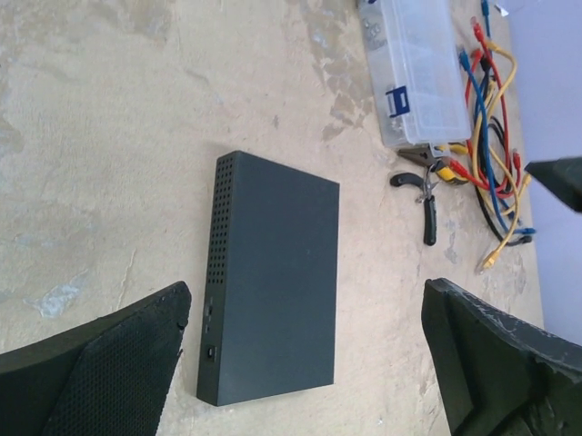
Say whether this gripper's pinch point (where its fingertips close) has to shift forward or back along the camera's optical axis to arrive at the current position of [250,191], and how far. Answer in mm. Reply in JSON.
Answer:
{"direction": "forward", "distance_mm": 115}

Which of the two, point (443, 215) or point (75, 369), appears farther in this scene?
point (443, 215)

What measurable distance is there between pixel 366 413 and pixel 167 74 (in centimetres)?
32.1

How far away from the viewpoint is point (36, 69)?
0.708 ft

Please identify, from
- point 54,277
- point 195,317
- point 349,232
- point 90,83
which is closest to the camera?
point 54,277

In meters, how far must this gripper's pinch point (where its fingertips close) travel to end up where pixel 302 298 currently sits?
0.137

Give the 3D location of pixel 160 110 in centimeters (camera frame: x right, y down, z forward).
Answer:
(-8.1, -6.8, 25.7)

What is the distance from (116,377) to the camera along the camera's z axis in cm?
9.5

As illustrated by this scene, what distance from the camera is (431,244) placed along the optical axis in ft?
1.447

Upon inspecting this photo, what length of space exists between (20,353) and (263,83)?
0.268 metres

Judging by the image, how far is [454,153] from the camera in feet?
1.698

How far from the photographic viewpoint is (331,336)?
29.6 cm

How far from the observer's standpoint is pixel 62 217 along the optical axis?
0.215 meters

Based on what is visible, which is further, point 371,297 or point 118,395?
point 371,297

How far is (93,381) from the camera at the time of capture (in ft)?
0.279

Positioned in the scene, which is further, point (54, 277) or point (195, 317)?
point (195, 317)

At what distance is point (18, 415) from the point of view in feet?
0.213

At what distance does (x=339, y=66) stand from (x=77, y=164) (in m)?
0.254

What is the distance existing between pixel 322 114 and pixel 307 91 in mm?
24

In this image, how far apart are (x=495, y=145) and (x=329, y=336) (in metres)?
0.505

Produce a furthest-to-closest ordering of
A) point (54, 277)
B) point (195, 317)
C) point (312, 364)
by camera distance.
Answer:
point (312, 364)
point (195, 317)
point (54, 277)

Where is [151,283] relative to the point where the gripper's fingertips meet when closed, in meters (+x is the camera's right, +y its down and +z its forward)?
(-0.090, 0.013, 0.092)

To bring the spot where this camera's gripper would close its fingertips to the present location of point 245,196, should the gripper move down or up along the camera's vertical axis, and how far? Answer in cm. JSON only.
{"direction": "up", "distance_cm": 4.0}

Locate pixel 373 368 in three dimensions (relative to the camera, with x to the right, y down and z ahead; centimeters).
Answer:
(7.8, 14.2, 36.1)

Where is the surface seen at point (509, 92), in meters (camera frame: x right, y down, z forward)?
(0.426, -0.246, 0.718)

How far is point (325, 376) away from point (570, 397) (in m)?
0.244

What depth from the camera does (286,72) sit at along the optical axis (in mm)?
332
